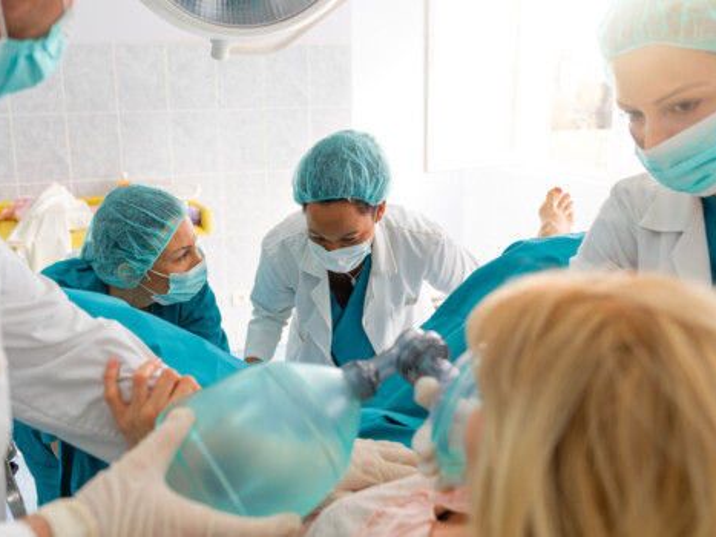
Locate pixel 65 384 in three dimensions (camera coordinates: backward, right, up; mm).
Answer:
(-1034, -439, -174)

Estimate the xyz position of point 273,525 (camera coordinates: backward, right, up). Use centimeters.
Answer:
(-79, -10, -29)

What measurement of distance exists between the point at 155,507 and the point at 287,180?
303 cm

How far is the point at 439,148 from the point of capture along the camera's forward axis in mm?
3569

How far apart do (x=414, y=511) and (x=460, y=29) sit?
3.00m

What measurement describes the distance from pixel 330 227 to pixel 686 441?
1440mm

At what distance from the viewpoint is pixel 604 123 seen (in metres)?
4.27

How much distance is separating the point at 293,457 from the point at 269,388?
0.09 metres

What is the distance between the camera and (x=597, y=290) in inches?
25.6

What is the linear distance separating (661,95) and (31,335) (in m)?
1.05

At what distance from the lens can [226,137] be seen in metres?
3.52

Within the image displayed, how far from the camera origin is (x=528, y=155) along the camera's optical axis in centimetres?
442

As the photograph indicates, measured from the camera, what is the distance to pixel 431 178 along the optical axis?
432 cm

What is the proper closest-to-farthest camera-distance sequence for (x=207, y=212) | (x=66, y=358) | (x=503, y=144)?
(x=66, y=358) → (x=207, y=212) → (x=503, y=144)

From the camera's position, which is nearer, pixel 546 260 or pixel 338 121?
pixel 546 260

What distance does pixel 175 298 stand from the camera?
6.33ft

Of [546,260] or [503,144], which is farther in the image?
[503,144]

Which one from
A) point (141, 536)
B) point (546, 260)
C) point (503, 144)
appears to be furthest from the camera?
point (503, 144)

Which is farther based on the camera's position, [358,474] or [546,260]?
[546,260]

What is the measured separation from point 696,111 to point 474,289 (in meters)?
0.62

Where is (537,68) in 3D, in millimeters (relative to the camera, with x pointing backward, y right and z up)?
(-4302, 1070, 1198)

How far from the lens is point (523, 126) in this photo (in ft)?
14.4

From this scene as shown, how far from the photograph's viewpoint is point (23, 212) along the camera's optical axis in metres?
3.07
